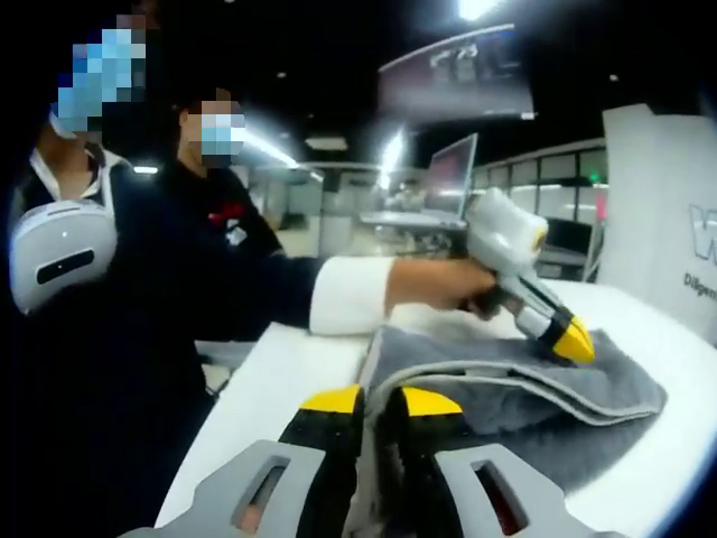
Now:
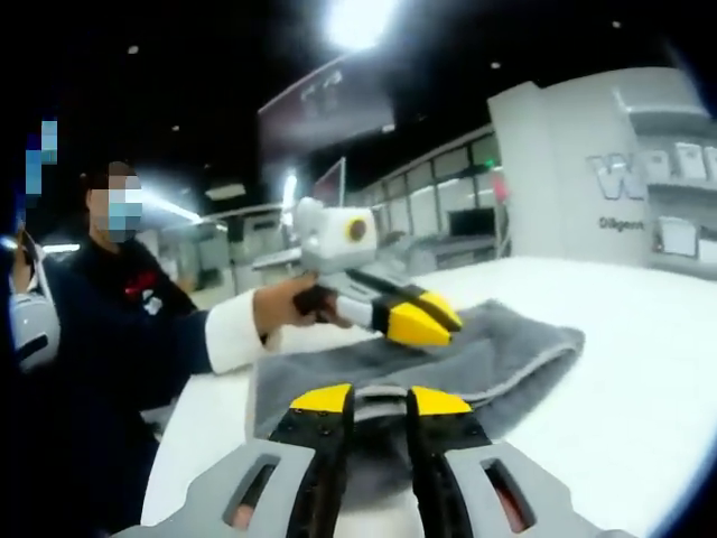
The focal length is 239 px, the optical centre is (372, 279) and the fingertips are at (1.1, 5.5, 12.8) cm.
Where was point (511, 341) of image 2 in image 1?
[623, 378]
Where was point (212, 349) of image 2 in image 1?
[318, 306]
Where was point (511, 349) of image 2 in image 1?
[622, 385]
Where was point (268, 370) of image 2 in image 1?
[394, 345]
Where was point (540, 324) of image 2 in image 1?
[644, 373]
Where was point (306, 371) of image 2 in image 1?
[440, 355]
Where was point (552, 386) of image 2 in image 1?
[640, 436]
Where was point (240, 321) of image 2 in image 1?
[367, 287]
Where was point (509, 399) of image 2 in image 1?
[611, 436]
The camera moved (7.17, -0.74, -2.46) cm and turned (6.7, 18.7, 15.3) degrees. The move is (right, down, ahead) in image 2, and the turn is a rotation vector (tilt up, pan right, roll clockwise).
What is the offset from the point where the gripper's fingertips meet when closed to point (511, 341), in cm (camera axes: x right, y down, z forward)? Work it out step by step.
Match in image 1: (623, 378)
Lens distortion: too large to triangulate
Estimated depth ≈ 20.3 cm
Right of the camera ≈ 13.8 cm
Down from the camera ≈ 6.2 cm
From the fingertips = (right, down, depth) - fingertips = (13.8, 6.2, 20.3) - (1.1, 5.5, 12.8) = (12.7, 0.7, 7.5) cm
Between the fingers? no
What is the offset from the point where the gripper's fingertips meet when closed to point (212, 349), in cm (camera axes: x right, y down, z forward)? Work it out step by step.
Match in image 1: (318, 306)
Lens distortion: too large to triangulate
Estimated depth ≈ 23.9 cm
Right of the camera ≈ -20.0 cm
Down from the camera ≈ 8.7 cm
From the fingertips = (right, down, depth) - fingertips = (-20.0, 8.7, 23.9) - (1.1, 5.5, 12.8) = (-21.1, 3.2, 11.1) cm
Between the fingers? no
